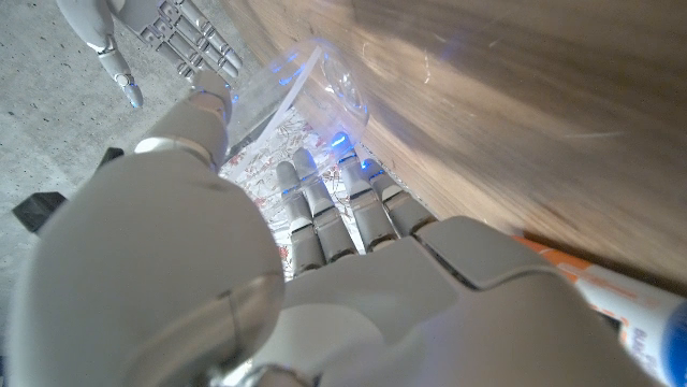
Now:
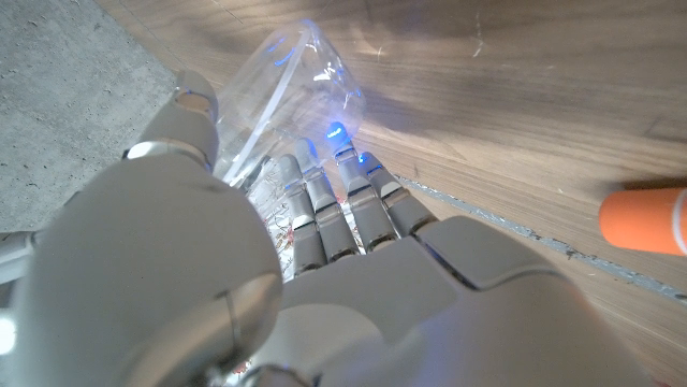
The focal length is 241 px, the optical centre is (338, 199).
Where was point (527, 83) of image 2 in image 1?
[460, 123]
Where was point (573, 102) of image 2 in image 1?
[488, 151]
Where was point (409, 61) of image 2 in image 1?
[386, 68]
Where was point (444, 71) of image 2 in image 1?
[409, 88]
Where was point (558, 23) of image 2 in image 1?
[474, 84]
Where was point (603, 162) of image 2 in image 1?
[508, 208]
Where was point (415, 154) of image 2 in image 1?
[393, 149]
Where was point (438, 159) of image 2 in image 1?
[408, 161]
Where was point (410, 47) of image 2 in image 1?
[386, 57]
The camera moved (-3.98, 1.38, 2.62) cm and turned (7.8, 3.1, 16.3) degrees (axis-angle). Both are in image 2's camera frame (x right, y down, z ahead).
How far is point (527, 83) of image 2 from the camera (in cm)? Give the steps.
In image 1: (460, 123)
Lens distortion: small, but non-square pixels can throw off triangulation
Depth by eye ~ 11.2 cm
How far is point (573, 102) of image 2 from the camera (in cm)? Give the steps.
In image 1: (488, 151)
Lens distortion: small, but non-square pixels can throw off triangulation
Depth by eye ~ 10.6 cm
